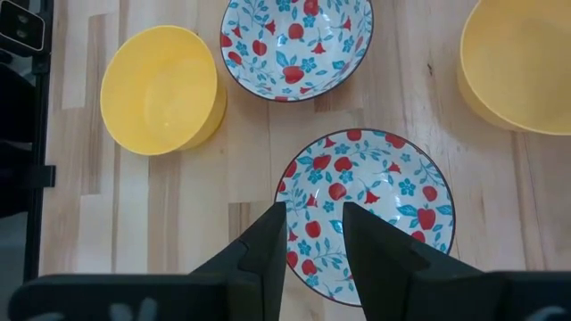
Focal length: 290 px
(1) If the gripper is at the image centre, which way, right or left, must it move in the image to get away from the yellow bowl at (163,92)?
Solution: Right.
(2) Would the yellow bowl at (163,92) be on the right or left hand side of a person facing the camera head-on?
Solution: Right.
